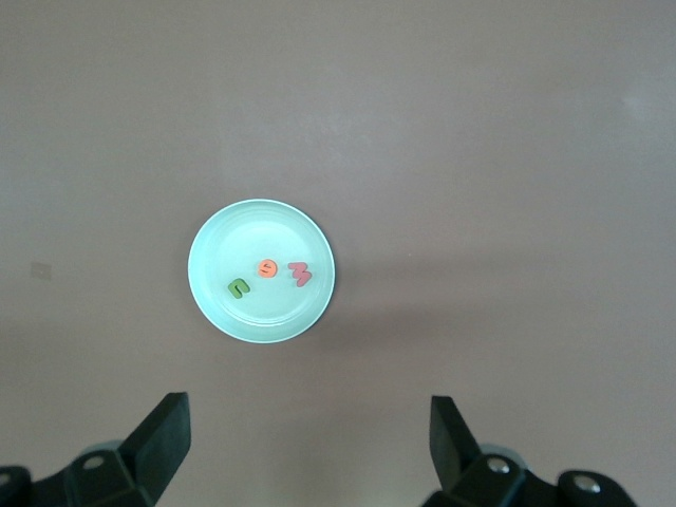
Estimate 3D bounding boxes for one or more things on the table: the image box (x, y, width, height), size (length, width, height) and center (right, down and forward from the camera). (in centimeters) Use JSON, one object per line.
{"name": "turquoise plate", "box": [188, 200, 147, 143], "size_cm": [19.4, 19.2, 2.0], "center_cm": [-10.3, 2.5, 56.5]}

